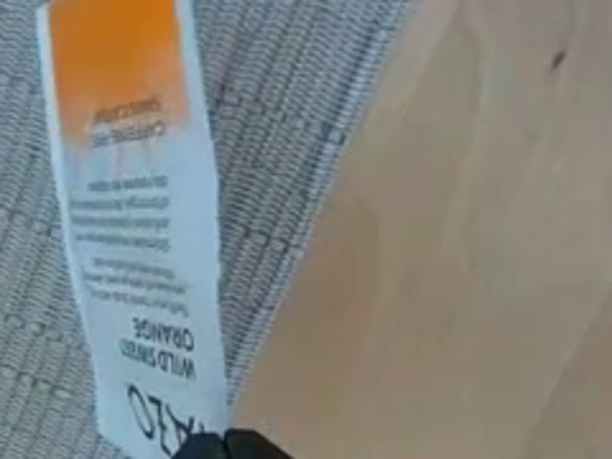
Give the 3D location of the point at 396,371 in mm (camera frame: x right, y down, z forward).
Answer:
(18, 30, 181)

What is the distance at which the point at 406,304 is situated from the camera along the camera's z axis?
0.592 feet

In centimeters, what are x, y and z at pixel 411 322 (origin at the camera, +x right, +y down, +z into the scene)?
(2.1, 2.0, 18.1)

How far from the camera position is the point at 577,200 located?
0.18 metres

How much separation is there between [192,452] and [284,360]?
8.6 centimetres

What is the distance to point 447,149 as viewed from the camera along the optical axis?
180 mm

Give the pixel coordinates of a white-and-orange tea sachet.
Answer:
(133,189)

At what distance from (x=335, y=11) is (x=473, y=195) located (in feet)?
0.15

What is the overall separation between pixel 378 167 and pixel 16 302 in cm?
8.1

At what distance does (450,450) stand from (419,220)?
0.05 meters

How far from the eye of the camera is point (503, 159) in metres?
0.18

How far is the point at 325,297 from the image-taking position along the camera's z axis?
0.18 m

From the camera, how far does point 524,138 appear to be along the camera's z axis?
0.595 ft

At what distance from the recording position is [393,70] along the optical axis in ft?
0.58

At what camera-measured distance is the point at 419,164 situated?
179 millimetres
